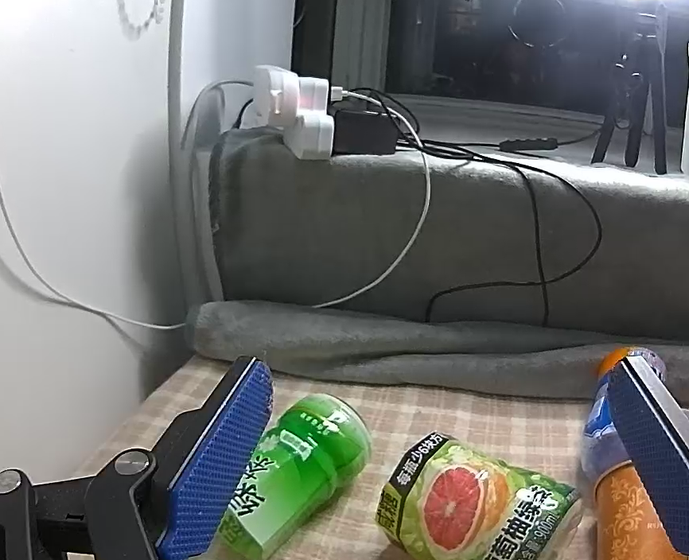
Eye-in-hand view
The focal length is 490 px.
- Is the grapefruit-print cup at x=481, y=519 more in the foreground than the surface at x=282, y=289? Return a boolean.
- true
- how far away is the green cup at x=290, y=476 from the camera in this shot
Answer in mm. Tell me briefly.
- The distance from the camera to the green cup at x=290, y=476 is 272 millimetres.
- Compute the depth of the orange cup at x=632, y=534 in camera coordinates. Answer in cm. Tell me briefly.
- The depth of the orange cup at x=632, y=534 is 21.0 centimetres.
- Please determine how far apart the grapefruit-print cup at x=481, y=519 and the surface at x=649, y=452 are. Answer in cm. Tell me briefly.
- The 3D distance between the grapefruit-print cup at x=481, y=519 and the surface at x=649, y=452 comes to 16.0 centimetres.
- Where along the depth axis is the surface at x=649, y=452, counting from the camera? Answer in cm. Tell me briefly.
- The range from the camera to the surface at x=649, y=452 is 7.9 centimetres.
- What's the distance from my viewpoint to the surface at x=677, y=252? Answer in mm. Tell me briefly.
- The camera is separated from the surface at x=677, y=252 by 364 millimetres.
